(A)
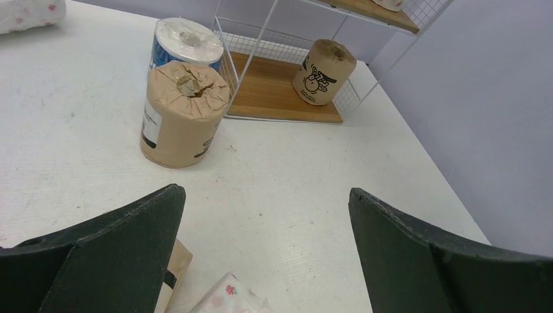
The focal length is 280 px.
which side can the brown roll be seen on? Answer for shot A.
Left.

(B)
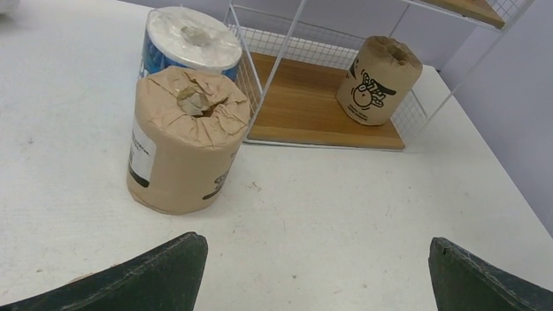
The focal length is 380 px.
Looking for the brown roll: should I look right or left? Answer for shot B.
Left.

